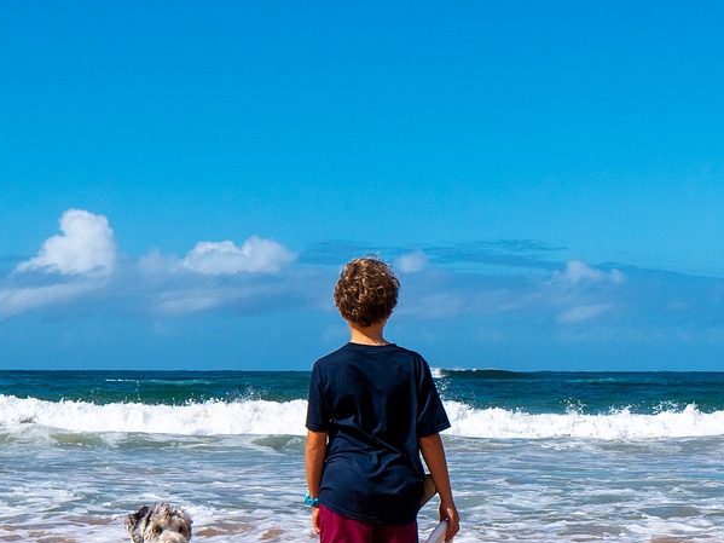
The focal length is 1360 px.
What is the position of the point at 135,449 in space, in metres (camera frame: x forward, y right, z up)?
(19.89, -3.32, -2.63)

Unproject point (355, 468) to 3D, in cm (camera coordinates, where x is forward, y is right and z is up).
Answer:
(524, -2, -77)

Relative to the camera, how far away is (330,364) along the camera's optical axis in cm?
521

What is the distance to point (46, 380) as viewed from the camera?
60.9 m

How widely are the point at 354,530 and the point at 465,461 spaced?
12.3 metres

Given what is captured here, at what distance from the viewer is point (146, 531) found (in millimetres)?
5065

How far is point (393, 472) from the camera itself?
206 inches

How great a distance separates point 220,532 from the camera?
1038 centimetres

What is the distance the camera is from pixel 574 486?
45.6 ft

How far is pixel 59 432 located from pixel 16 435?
0.75 metres

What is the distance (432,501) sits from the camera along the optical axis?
14310mm

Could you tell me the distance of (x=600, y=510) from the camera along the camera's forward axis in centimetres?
1182

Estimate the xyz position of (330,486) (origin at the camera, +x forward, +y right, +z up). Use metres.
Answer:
(5.28, -0.12, -0.85)

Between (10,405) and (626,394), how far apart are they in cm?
2076

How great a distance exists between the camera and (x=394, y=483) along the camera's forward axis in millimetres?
5227

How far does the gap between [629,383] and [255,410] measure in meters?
24.4
